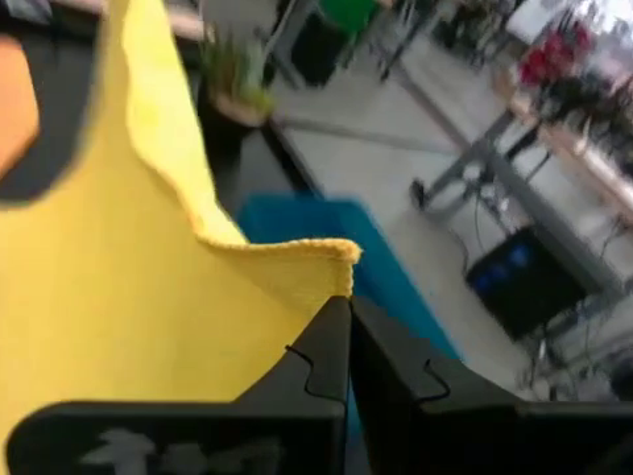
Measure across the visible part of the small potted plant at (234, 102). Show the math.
True size ≈ 14.7 cm
Edge pixels: (234, 40), (234, 156)
Apparent size = 156 − 40 = 116 px
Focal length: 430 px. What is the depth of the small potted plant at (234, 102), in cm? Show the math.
Depth = focal length × true size ÷ apparent size = 430 × 14.7 ÷ 116 = 54.5 cm
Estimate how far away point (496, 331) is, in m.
2.409
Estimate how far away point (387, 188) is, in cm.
269.6
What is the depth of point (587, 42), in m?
3.235
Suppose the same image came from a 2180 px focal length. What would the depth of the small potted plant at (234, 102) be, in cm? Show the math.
Depth = focal length × true size ÷ apparent size = 2180 × 14.7 ÷ 116 = 276.3 cm
